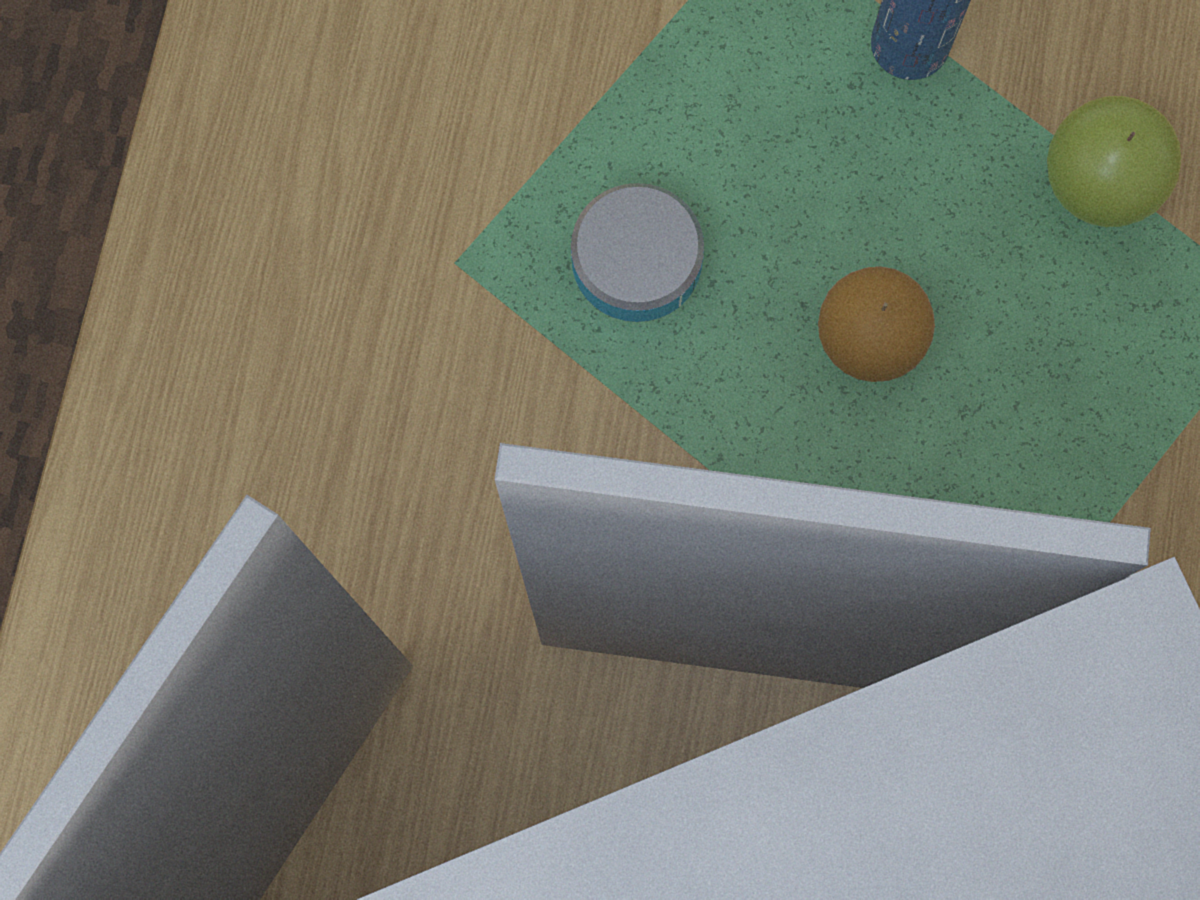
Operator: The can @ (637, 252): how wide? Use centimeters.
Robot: 8
